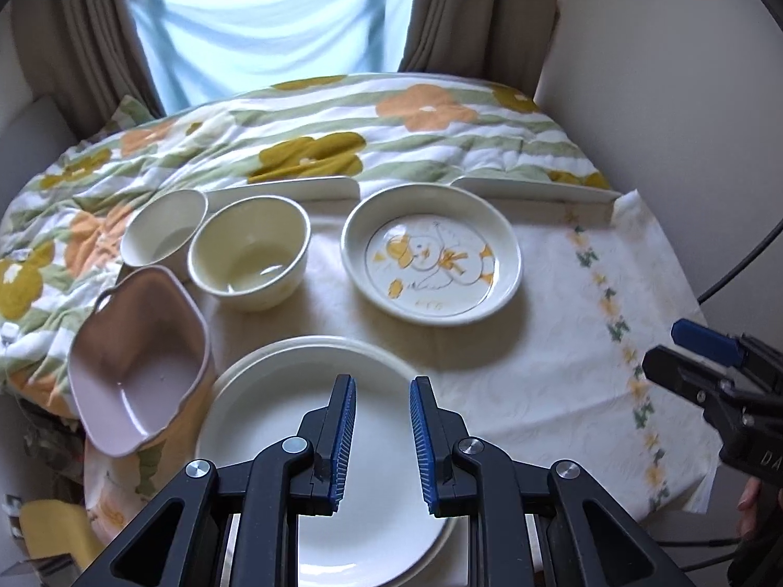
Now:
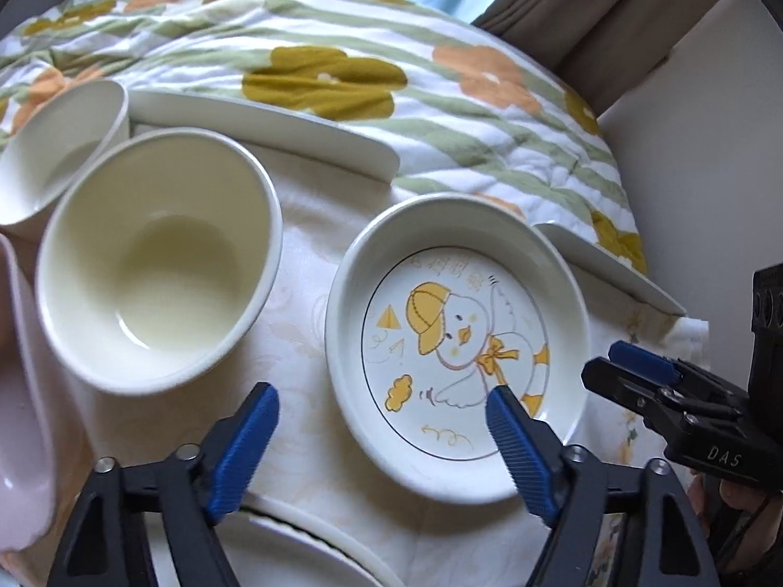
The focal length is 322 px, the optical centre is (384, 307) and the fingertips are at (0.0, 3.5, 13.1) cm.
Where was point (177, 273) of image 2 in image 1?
[257, 270]
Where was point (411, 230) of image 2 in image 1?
[374, 213]
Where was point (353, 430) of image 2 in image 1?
[379, 307]
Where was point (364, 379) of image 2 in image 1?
[373, 288]
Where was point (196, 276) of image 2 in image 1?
[272, 267]
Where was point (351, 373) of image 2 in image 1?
[364, 282]
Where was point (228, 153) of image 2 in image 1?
[278, 202]
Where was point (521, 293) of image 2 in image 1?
[459, 225]
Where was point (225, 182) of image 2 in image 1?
[278, 218]
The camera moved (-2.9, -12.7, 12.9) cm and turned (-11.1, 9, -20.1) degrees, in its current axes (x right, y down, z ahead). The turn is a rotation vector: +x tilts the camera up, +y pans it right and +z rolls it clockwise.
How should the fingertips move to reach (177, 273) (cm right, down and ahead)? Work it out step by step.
In image 1: (257, 270)
Lens distortion: significant, but it mostly cancels in the depth
Without the rotation = (257, 270) rotated by (11.1, -9, 20.1) degrees = (221, 142)
Disparity in y = 142 − 273 = -131 px
Pixels from centre = 142 − 307 = -165 px
Depth = (focal length × move down − pixels from centre × move ahead) ÷ disparity = (322 × (-12.7) − (-165) × 12.9) ÷ (-131) = (-4089.4 − (-2128.5)) ÷ (-131) = -1960.9 ÷ (-131) = 15.0 cm
Right of the camera ≈ -11.4 cm
Down from the camera ≈ -1.8 cm
From the fingertips = (right, down, depth) − fingertips = (-11.4, -1.8, 15.0) − (0.0, 3.5, 13.1) = (-11.4, -5.3, 1.9) cm
Between the fingers? no
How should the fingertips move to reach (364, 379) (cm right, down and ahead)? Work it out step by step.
In image 1: (373, 288)
Lens distortion: small
Without the rotation = (373, 288) rotated by (11.1, -9, 20.1) degrees = (340, 212)
Disparity in y = 212 − 379 = -167 px
Pixels from centre = 212 − 307 = -95 px
Depth = (focal length × move down − pixels from centre × move ahead) ÷ disparity = (322 × (-12.7) − (-95) × 12.9) ÷ (-167) = (-4089.4 − (-1225.5)) ÷ (-167) = -2863.9 ÷ (-167) = 17.1 cm
Right of the camera = (x − centre x) × depth ÷ focal length = (364 − 384) × 17.1 ÷ 322 = -1.1 cm
Down from the camera = (y − centre y) × depth ÷ focal length = (379 − 307) × 17.1 ÷ 322 = 3.8 cm
From the fingertips = (right, down, depth) − fingertips = (-1.1, 3.8, 17.1) − (0.0, 3.5, 13.1) = (-1.1, 0.3, 4.0) cm
Between the fingers? no
